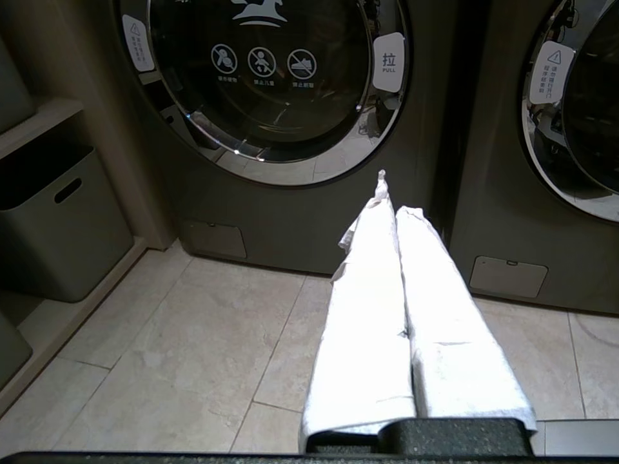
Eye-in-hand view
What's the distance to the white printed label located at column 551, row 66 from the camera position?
approx. 0.680 m
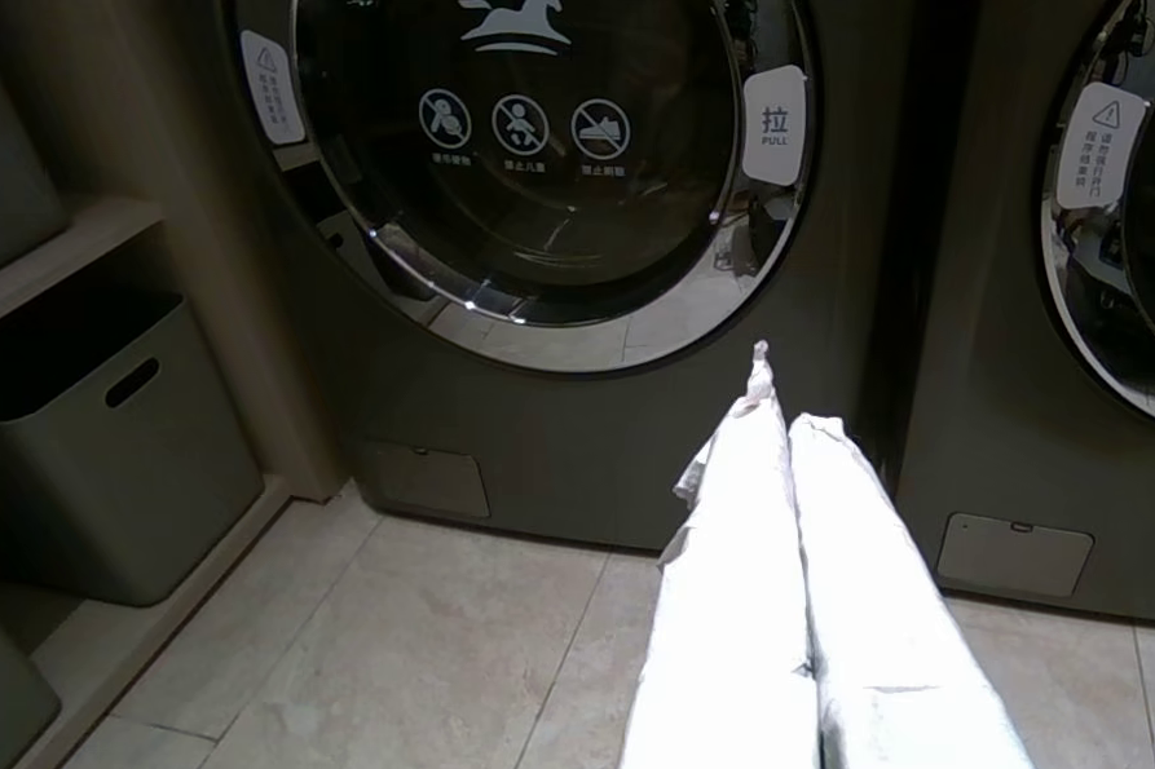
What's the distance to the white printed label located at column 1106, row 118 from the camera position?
approx. 0.672 m
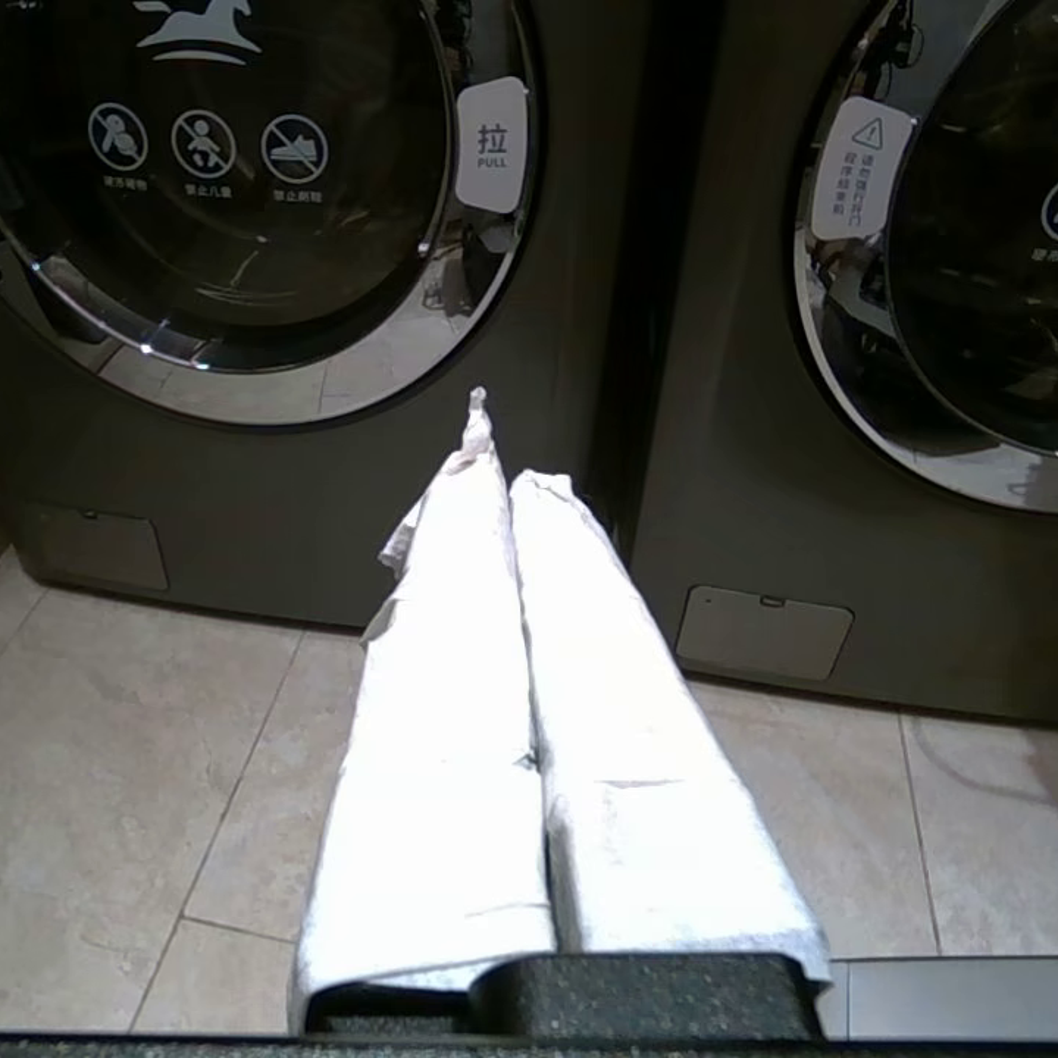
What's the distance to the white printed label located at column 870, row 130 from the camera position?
approx. 0.670 m
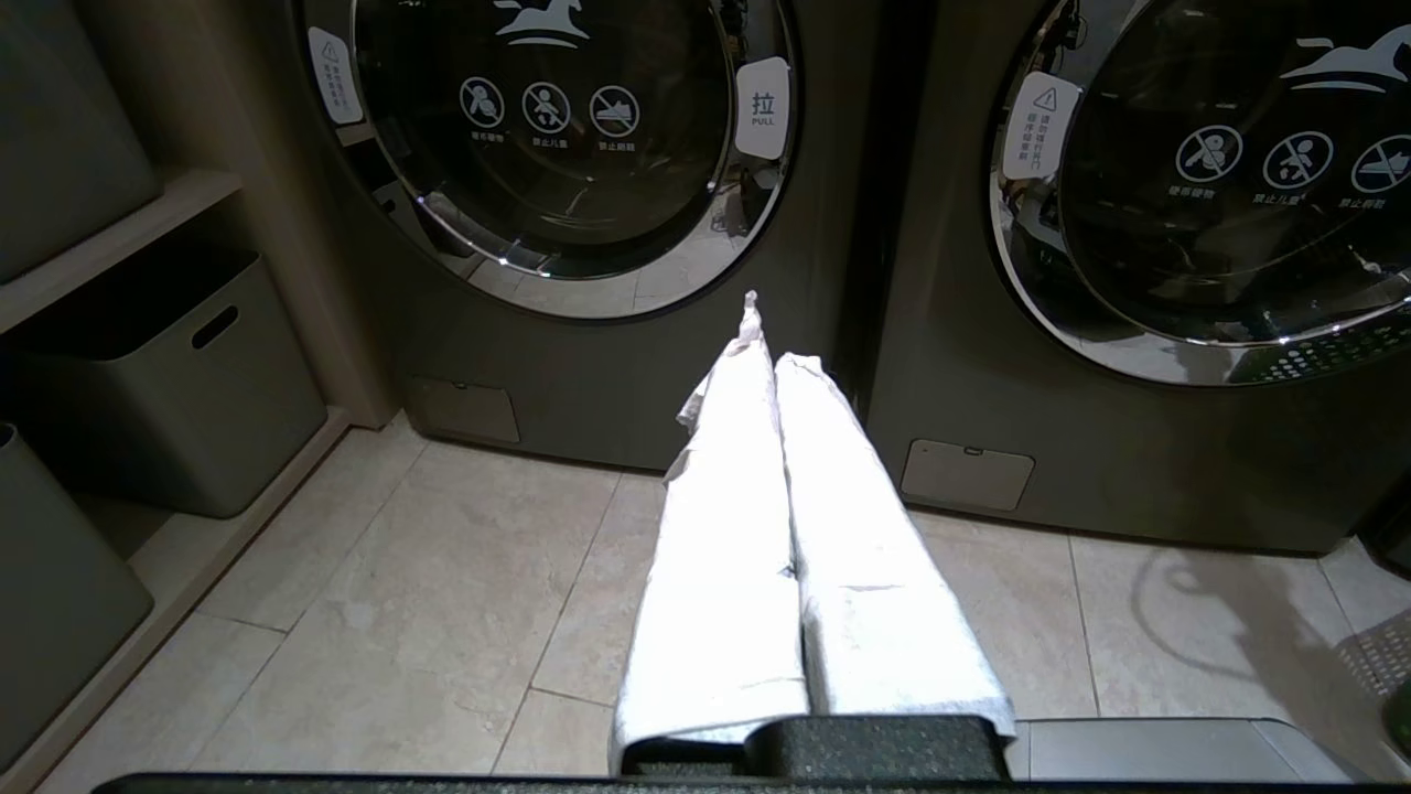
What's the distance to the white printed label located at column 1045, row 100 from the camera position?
approx. 0.672 m
